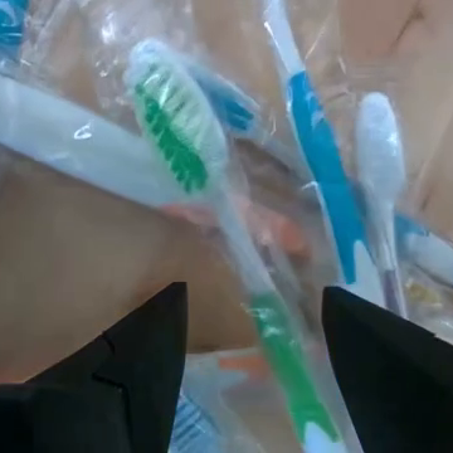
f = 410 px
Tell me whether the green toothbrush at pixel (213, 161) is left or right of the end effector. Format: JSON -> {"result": "left"}
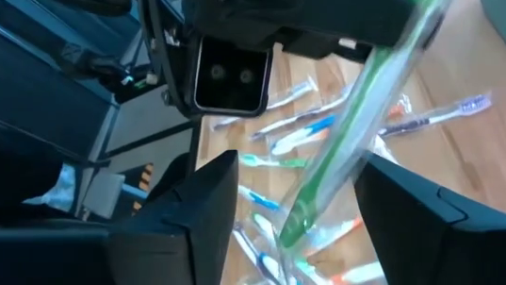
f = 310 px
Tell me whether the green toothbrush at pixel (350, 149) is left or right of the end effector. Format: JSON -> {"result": "right"}
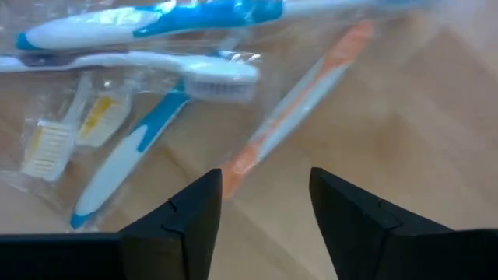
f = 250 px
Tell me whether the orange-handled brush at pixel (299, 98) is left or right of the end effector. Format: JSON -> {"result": "right"}
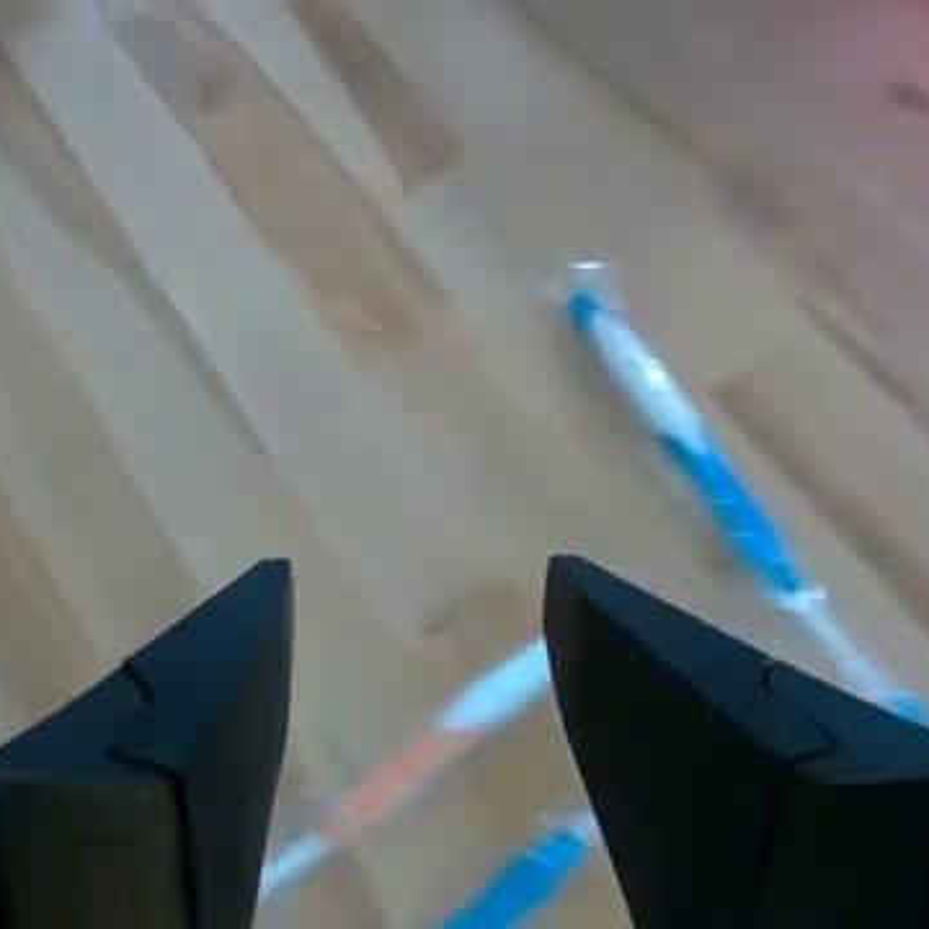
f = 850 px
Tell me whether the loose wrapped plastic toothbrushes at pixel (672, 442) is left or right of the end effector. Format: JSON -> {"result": "right"}
